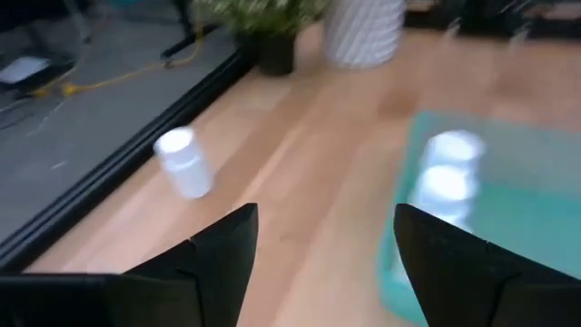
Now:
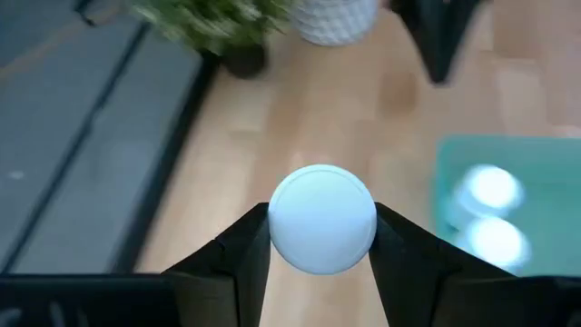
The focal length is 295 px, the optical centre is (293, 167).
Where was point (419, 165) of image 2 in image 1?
[404, 156]
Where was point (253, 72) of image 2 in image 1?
[279, 74]
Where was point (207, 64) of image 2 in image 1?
[243, 62]
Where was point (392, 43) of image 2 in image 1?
[404, 72]
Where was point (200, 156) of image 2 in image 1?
[210, 120]
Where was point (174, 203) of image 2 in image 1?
hidden
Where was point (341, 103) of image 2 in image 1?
[346, 103]
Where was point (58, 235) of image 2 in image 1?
hidden
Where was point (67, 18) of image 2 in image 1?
[154, 61]
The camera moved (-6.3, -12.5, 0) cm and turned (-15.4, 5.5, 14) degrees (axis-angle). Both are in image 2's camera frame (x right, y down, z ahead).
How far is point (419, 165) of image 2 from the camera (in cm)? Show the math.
Match in image 1: (404, 156)
Lens distortion: small
Corrected for the turn = (404, 156) rotated by (15.4, -5.5, -14) degrees = (362, 52)
Disparity in y = 52 - 165 = -113 px
Pixels from centre = 52 - 167 = -115 px
Depth = (focal length * move down - pixels from centre * move ahead) / disparity = (295 * (-12.5) - (-115) * 0) / (-113) = (-3687.5 - 0) / (-113) = -3687.5 / (-113) = 32.6 cm
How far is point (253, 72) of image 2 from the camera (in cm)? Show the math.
Match in image 1: (279, 74)
Lens distortion: small
Corrected for the turn = (279, 74) rotated by (15.4, -5.5, -14) degrees = (211, -14)
Disparity in y = -14 - 72 = -86 px
Pixels from centre = -14 - 167 = -181 px
Depth = (focal length * move down - pixels from centre * move ahead) / disparity = (295 * (-12.5) - (-181) * 0) / (-86) = (-3687.5 - 0) / (-86) = -3687.5 / (-86) = 42.9 cm
